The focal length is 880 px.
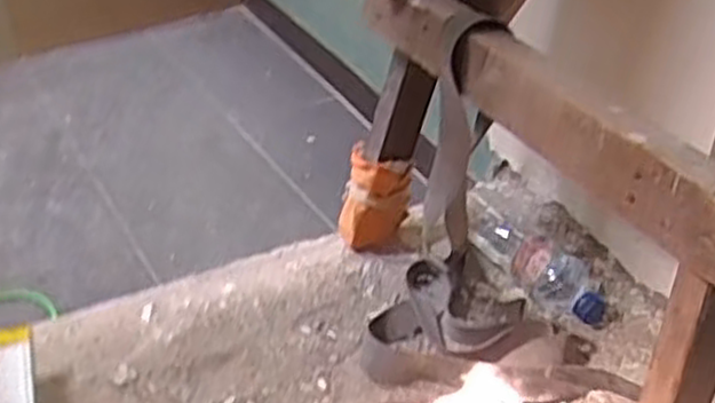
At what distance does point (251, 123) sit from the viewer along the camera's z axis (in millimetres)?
1631

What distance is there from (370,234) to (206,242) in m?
0.392

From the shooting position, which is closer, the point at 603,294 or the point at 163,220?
the point at 603,294

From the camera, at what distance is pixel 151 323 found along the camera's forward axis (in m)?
0.978

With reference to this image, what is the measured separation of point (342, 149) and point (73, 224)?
469 mm

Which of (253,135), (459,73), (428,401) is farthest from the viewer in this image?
(253,135)

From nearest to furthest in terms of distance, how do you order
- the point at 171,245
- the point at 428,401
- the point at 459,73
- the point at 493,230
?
1. the point at 459,73
2. the point at 428,401
3. the point at 493,230
4. the point at 171,245

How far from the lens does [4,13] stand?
5.865 feet

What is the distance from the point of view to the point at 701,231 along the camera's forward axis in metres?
0.536

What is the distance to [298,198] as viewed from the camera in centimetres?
142.2

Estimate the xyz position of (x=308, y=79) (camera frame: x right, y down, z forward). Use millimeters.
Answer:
(-99, -246, 1763)

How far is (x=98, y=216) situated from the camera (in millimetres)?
1389

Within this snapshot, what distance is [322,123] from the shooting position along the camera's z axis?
5.339 feet

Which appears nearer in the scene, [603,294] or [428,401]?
[428,401]

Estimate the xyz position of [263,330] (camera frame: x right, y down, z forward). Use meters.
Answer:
(-0.101, 0.139, 0.957)

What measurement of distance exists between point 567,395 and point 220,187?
767mm

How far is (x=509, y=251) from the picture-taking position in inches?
39.69

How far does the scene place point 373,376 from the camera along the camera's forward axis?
35.19 inches

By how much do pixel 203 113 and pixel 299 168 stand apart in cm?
26.4

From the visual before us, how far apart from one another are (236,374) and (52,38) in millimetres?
1225

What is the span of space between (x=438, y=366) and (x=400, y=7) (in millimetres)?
352

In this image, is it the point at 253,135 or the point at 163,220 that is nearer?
the point at 163,220

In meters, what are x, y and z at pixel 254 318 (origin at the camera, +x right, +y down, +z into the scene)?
(-0.112, 0.128, 0.969)
